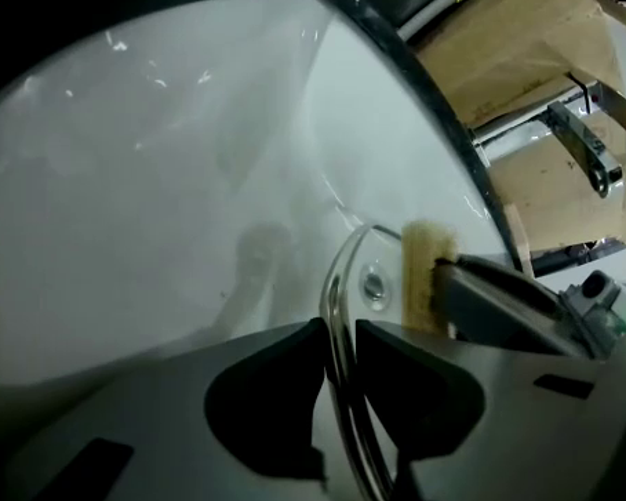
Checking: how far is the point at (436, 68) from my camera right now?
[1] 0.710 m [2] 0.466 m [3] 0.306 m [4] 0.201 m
[4] 0.201 m
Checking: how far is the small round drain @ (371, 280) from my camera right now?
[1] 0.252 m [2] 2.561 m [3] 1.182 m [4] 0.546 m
[1] 0.252 m
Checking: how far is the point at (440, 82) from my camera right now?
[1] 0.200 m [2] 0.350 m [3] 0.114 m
[1] 0.200 m
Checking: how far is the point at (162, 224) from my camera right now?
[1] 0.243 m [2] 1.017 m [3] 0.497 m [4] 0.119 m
[4] 0.119 m
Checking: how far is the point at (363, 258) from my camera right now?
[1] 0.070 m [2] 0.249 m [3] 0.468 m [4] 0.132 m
[2] 0.249 m
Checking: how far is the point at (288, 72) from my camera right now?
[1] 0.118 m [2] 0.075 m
[1] 0.118 m
